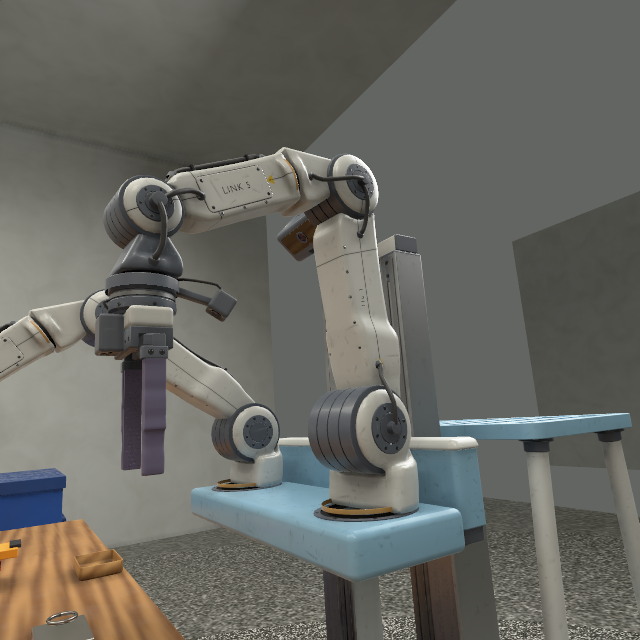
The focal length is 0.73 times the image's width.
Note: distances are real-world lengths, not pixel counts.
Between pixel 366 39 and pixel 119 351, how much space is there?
4.748 m

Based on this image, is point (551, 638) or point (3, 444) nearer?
point (551, 638)

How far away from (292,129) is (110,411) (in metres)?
3.829

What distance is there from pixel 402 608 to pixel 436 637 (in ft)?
8.542

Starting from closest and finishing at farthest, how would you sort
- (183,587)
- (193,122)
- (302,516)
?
1. (302,516)
2. (183,587)
3. (193,122)

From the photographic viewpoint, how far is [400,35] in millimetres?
4336

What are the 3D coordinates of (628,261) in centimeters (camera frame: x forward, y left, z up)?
(814.4, -530.5, 100.6)

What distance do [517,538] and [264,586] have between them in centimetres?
233.2

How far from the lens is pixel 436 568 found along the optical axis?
690mm

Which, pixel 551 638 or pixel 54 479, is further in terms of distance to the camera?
pixel 54 479

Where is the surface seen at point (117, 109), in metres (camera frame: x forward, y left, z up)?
(5.081, 2.172, 2.258)

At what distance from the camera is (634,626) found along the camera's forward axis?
2483 mm

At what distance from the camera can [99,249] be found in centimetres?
543.6

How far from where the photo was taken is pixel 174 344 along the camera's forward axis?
0.849 m

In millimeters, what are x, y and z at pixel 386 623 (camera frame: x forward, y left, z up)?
(2713, -381, -1738)

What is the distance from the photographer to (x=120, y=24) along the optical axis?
4022 millimetres

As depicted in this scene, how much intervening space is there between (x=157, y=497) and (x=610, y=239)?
27.452 feet

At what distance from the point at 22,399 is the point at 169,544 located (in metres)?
2.091

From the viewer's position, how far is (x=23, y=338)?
28.47 inches

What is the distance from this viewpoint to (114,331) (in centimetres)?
43.8

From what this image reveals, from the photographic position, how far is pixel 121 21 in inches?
157.23

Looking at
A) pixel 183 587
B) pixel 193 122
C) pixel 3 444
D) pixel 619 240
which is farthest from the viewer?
pixel 619 240

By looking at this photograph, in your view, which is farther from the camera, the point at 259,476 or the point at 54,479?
the point at 54,479
